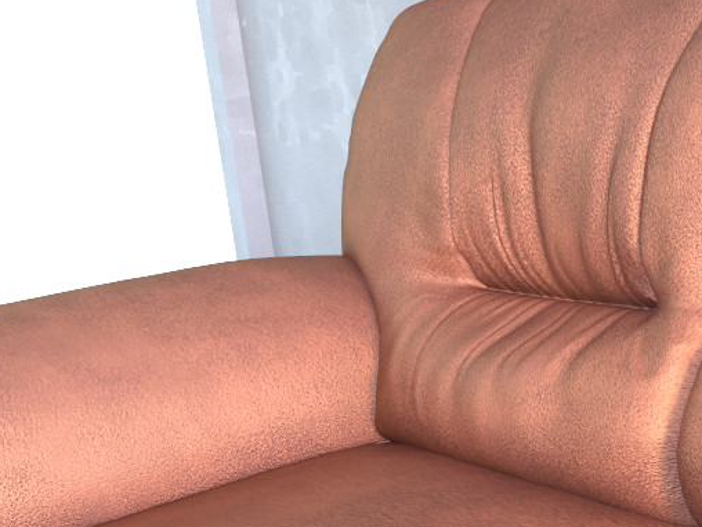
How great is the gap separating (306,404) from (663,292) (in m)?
0.50

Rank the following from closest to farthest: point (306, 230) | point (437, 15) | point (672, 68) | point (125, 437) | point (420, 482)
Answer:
point (672, 68) → point (420, 482) → point (125, 437) → point (437, 15) → point (306, 230)

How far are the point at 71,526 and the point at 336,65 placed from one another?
240cm

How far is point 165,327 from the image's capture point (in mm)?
1455

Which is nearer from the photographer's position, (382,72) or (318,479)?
(318,479)

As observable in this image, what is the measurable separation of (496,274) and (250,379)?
310 mm

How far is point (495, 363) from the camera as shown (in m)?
1.24

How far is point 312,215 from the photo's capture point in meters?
3.84

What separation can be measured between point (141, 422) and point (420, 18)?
0.62 meters

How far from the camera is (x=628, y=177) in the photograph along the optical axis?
1.16 m

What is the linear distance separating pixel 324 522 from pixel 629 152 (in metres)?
0.46

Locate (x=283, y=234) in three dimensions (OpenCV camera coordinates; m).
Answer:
(-0.21, -0.09, 4.03)

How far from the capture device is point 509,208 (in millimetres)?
1333

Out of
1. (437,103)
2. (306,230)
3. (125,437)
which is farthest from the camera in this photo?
(306,230)

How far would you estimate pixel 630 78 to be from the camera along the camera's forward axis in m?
1.19

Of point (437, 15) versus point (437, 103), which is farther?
point (437, 15)

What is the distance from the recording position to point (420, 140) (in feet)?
4.79

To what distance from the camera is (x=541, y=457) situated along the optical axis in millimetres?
1161

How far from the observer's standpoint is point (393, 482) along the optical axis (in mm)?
1260

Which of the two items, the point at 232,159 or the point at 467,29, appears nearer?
the point at 467,29

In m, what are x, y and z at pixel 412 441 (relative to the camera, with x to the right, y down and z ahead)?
(0.07, 0.20, 1.40)

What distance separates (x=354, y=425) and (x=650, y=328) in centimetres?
48

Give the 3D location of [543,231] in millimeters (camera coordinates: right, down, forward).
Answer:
(205, -34, 1294)
